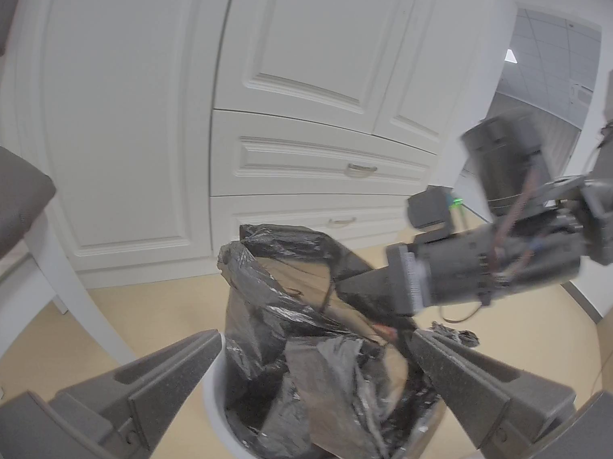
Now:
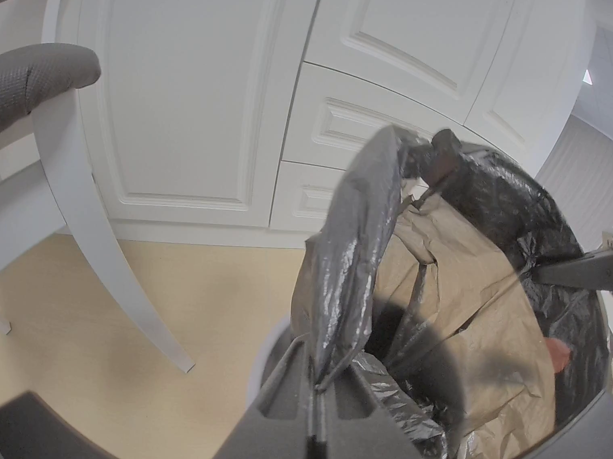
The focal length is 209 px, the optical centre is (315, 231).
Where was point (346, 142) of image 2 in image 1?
[264, 170]
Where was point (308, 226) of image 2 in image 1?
hidden
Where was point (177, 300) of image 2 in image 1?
[143, 336]
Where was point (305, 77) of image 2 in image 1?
[218, 122]
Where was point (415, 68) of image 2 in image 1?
[316, 95]
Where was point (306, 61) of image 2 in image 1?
[216, 108]
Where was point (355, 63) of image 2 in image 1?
[260, 102]
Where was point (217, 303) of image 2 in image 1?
[179, 332]
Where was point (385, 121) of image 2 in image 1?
[296, 146]
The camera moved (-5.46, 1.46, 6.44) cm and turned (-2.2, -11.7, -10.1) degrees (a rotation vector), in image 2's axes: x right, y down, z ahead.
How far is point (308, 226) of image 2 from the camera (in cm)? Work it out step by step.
Same point in image 1: hidden, so can't triangulate
Depth: about 53.5 cm
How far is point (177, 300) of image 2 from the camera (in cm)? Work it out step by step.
Same point in image 1: (143, 336)
Lens distortion: too large to triangulate
Depth: about 38.7 cm
